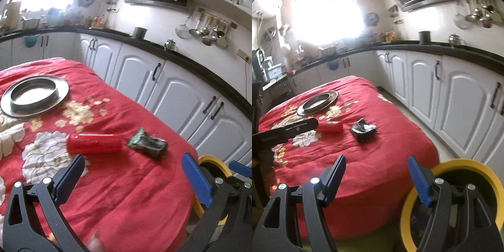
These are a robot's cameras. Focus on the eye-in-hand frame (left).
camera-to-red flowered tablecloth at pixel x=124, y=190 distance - 16.0 cm
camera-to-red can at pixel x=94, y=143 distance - 18.1 cm
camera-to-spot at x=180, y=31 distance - 82.6 cm
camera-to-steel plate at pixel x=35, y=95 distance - 23.7 cm
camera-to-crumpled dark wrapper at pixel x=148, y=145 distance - 22.0 cm
